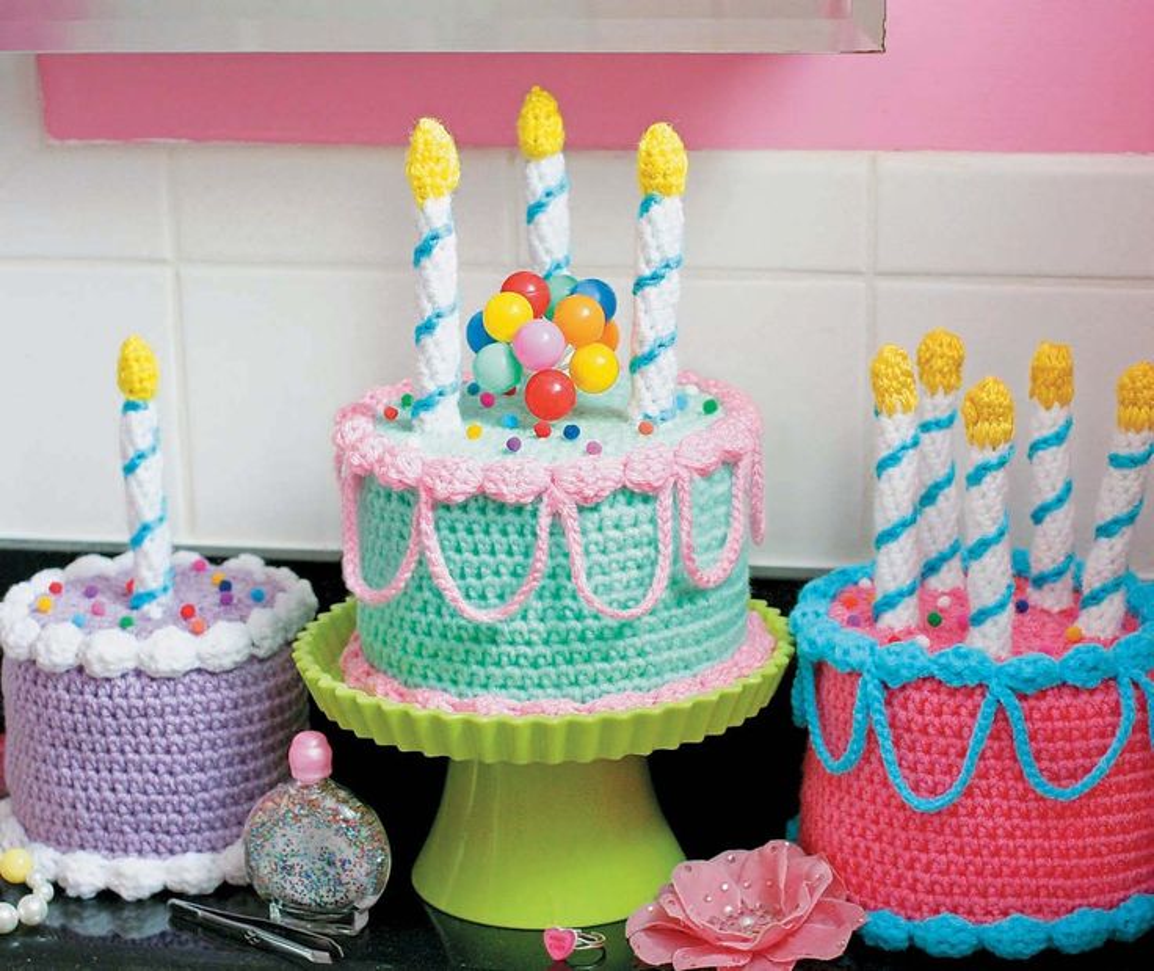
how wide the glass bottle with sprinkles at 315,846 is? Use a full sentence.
A grasp on the glass bottle with sprinkles at 315,846 requires a jaw opening of about 2.2 in.
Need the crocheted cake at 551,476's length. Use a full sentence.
The estimate for the length of the crocheted cake at 551,476 is 9.3 in.
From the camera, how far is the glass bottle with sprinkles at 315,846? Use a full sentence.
From the lens, the glass bottle with sprinkles at 315,846 is about 44.1 in away.
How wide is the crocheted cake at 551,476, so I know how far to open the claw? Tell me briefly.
The crocheted cake at 551,476 is approximately 6.3 in in width.
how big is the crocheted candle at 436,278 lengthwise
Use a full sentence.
The physical length of the crocheted candle at 436,278 comes to roughly 4.7 in.
